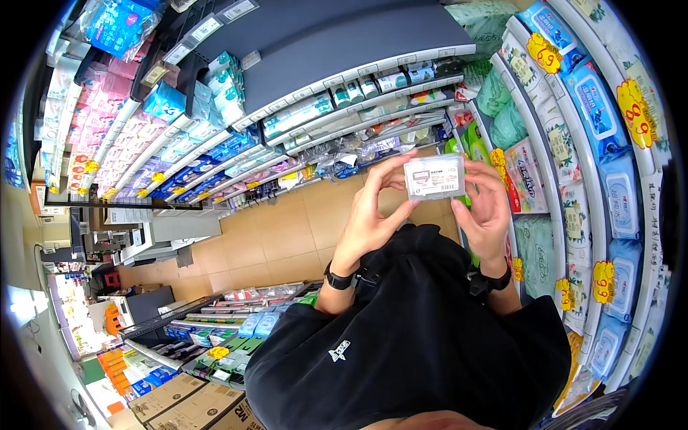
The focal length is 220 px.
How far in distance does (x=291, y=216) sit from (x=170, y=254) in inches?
68.22

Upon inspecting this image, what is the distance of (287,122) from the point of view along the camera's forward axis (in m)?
0.82

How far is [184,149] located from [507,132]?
119.9 centimetres

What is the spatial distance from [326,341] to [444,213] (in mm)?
1457

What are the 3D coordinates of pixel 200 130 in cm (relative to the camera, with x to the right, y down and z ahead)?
(-48.7, -29.5, 62.5)

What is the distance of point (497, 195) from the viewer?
8.91 inches

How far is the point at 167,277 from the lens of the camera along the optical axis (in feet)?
7.40

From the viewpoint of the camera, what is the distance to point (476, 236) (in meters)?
0.26

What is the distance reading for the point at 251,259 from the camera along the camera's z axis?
188.0 centimetres

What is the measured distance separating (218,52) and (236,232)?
157.0cm

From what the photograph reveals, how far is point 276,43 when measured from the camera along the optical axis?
63.5 centimetres

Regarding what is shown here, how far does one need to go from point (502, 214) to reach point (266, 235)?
1795mm

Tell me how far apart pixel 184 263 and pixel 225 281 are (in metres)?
0.73

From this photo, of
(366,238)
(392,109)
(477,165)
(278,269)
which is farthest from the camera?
(278,269)

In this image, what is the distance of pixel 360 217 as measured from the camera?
29.4 cm

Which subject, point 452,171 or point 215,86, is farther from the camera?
point 215,86

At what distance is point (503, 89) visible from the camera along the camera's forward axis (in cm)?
49.3

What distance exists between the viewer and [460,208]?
262mm

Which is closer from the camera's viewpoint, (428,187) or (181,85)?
(428,187)

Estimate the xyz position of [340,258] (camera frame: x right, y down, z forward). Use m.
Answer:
(0.002, 0.070, 0.344)

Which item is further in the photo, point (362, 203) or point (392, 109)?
point (392, 109)

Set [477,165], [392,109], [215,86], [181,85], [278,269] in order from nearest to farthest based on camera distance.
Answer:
[477,165] < [181,85] < [215,86] < [392,109] < [278,269]

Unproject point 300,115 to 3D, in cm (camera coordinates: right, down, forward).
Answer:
(-15.5, -38.6, 80.1)
